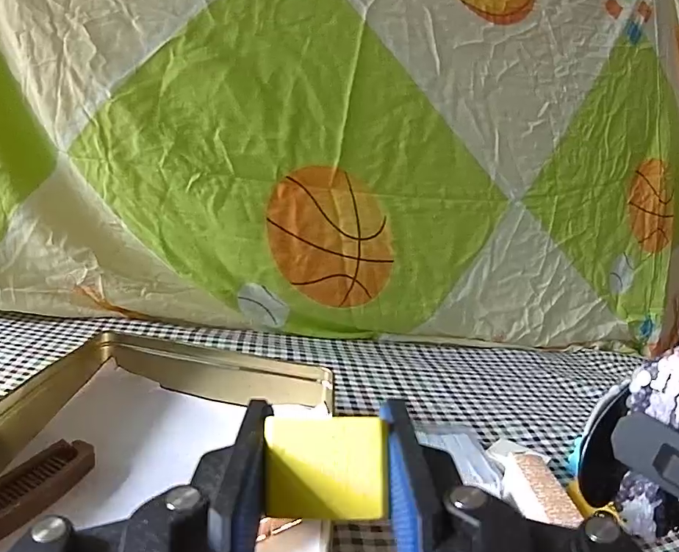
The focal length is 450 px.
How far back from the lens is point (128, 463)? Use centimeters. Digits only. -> 24.7
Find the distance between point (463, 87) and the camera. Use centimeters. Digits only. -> 51.0
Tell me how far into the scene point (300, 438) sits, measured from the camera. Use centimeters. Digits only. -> 10.0
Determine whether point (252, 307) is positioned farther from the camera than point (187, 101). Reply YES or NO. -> YES.
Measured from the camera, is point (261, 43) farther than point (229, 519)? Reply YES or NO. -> YES.
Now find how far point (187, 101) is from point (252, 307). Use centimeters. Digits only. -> 25.0
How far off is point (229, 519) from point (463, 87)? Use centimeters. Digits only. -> 54.8
